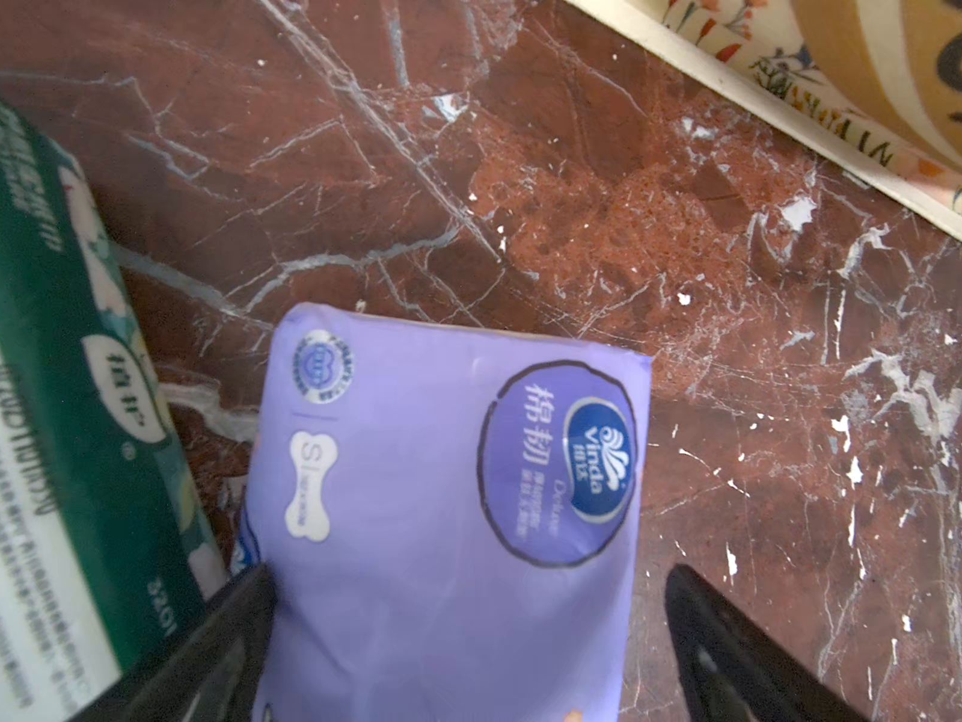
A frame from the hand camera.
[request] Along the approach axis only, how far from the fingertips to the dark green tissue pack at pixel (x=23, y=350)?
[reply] Around 0.9cm to go.
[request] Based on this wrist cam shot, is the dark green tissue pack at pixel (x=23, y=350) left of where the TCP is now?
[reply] yes
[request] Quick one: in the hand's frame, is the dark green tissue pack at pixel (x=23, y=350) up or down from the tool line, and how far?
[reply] You'd move 5.4cm up.
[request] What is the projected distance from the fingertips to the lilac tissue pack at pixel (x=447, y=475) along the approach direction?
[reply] Looks like 0.6cm.
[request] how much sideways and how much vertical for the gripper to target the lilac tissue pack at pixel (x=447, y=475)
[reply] 0.6cm left and 2.7cm up, roughly.
